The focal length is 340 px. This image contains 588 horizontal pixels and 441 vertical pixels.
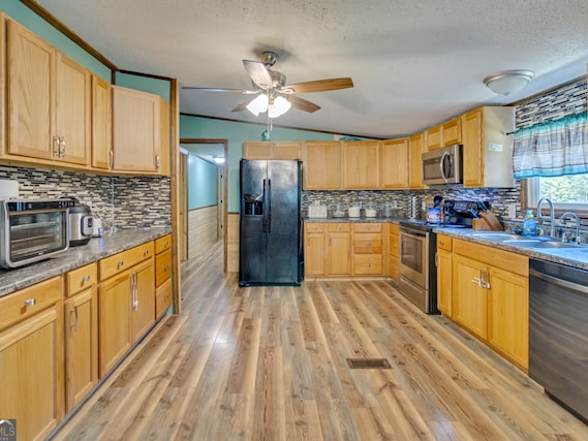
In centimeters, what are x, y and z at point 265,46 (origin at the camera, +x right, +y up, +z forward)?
(-22, 131, 251)

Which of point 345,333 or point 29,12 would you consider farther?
point 345,333

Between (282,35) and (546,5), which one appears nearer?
(546,5)

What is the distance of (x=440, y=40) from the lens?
7.60 feet

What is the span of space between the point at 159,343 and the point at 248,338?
2.40 ft

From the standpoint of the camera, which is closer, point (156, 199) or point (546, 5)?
point (546, 5)

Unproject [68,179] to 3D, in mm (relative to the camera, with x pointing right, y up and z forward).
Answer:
(-1868, 342, 2703)

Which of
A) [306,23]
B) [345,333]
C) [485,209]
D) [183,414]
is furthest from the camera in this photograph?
[485,209]

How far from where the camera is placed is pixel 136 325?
254 cm

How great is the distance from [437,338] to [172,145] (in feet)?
10.2

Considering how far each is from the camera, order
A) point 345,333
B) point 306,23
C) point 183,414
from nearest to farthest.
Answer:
1. point 183,414
2. point 306,23
3. point 345,333

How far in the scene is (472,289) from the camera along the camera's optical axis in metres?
2.85

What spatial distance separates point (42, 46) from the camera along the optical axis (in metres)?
1.91

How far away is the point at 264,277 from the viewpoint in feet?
14.8

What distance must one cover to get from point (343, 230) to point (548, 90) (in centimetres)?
268

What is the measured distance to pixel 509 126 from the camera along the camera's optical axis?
3.45 meters

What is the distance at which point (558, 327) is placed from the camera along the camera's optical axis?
1974mm

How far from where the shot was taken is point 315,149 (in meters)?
5.07

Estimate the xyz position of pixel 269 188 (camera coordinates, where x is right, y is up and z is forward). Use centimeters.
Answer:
(-34, 43, 444)

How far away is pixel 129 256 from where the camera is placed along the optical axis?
240cm

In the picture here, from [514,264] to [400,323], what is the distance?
123 centimetres

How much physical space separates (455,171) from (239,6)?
2787 millimetres

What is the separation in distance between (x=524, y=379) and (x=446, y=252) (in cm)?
125
